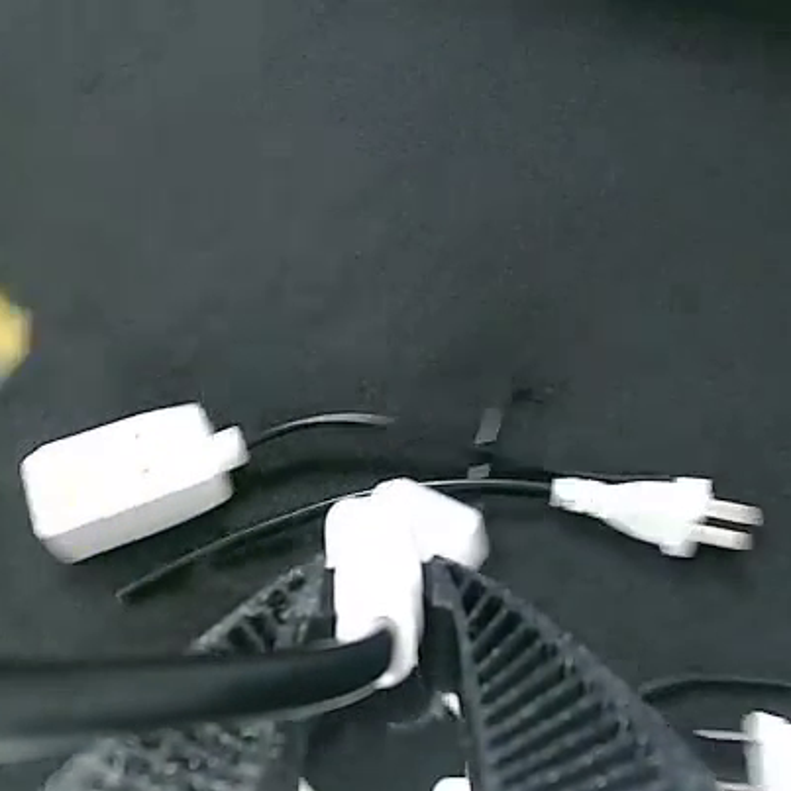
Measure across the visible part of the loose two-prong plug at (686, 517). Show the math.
Actual size ≈ 5.2 cm
Edge pixels: (587, 517), (760, 517)
Size in the image = 760 - 587 = 173 px
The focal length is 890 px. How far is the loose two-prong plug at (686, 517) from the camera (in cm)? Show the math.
Distance from the camera = focal length · actual size / size in the image = 890 · 5.2 / 173 = 26.8 cm
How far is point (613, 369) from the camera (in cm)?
28.8
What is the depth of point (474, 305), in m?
0.301
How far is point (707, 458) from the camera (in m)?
0.272
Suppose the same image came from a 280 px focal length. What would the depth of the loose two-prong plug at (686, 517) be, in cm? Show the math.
Distance from the camera = focal length · actual size / size in the image = 280 · 5.2 / 173 = 8.4 cm
